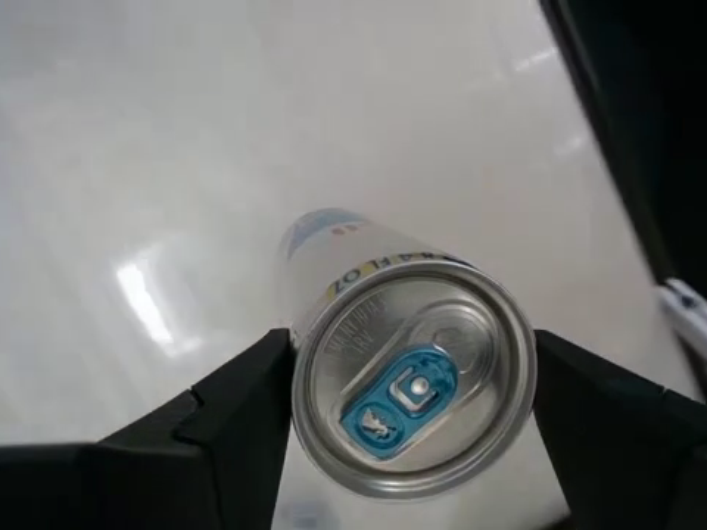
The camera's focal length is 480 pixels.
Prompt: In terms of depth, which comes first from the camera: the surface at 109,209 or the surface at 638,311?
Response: The surface at 109,209

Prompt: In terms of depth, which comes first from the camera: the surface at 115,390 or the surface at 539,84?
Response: The surface at 115,390

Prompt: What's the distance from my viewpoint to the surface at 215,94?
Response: 29.4 cm

